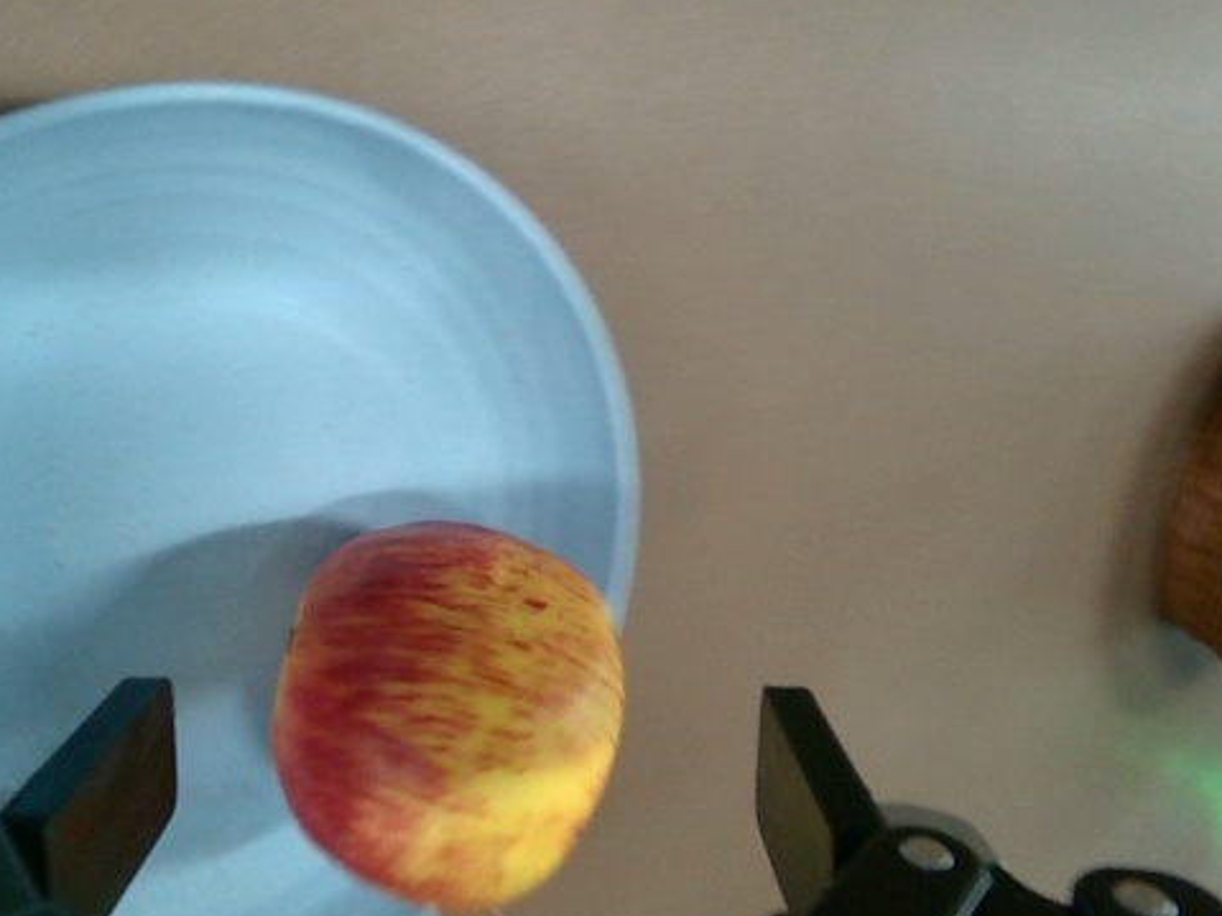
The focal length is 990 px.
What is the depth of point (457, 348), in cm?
23.1
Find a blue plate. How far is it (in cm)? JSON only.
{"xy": [90, 437], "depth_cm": 19.0}
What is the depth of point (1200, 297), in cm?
51.6
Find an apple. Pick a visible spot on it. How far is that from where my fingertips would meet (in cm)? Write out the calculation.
Where the fingertips would meet: pixel (468, 744), depth ≈ 16.4 cm
Apple: pixel (447, 713), depth ≈ 17.1 cm
Ahead = object depth - fingertip depth = 17.1 - 16.4 = 0.7 cm
Right of the fingertips ≈ -0.4 cm
Down from the fingertips ≈ -0.3 cm
Distance = √(ahead² + right² + down²) = √(0.7² + (-0.4)² + (-0.3)²) = 0.9 cm
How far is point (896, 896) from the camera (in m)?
0.10
